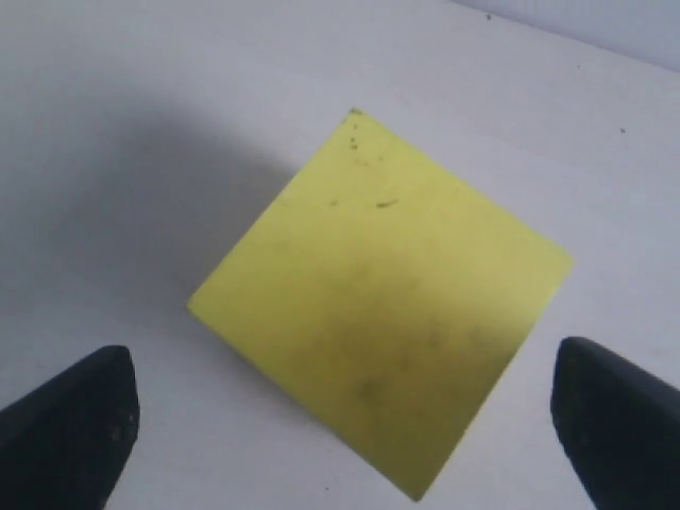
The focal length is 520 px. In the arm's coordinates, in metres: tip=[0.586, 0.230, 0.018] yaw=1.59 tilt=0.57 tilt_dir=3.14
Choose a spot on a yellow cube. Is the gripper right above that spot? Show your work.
Yellow cube: pixel (383, 292)
Where the gripper would land: (344, 381)
Offset right in the image ≈ 0.006 m
Offset up in the image ≈ 0.019 m
Image right, in the arm's axes = (cos(yaw), sin(yaw)) = (cos(1.59), sin(1.59)) = (-0.019, 1.000)
Image up, in the arm's axes = (-sin(yaw), cos(yaw)) = (-1.000, -0.019)
Move = offset right × image right + offset up × image up = 0.006 × (-0.019, 1.000) + 0.019 × (-1.000, -0.019) = (-0.019, 0.006) m
Target = tip + move = (0.586, 0.230) + (-0.019, 0.006) = (0.567, 0.236) m
Distance to move = √((-0.019)² + 0.006²) = 0.01992 m
Lined up (within 0.02 m)? 0.01992 < 0.02, so yes
